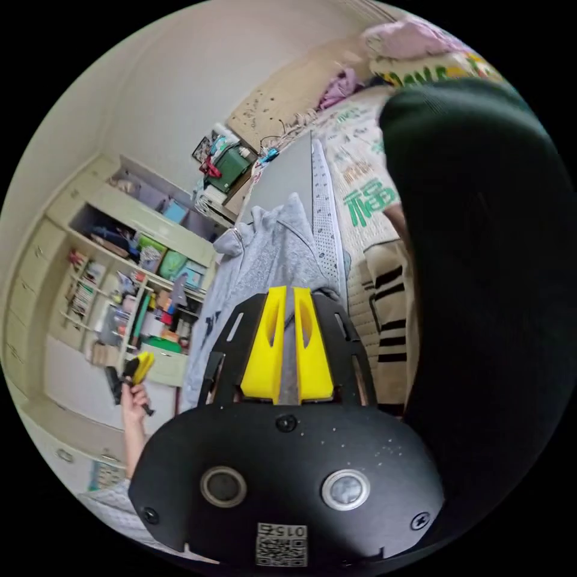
| the surface at (396, 312) distance from viewpoint (m) | 0.200 |
| closer to camera (the surface at (262, 285) vs the surface at (184, 222)) | surface at (262, 285) |
| front-most of the surface at (344, 293), the surface at (229, 214) | surface at (344, 293) |
| lens-to-surface at (338, 203) distance (m) | 0.408 |
| the surface at (195, 259) z-depth (m) | 2.779 |
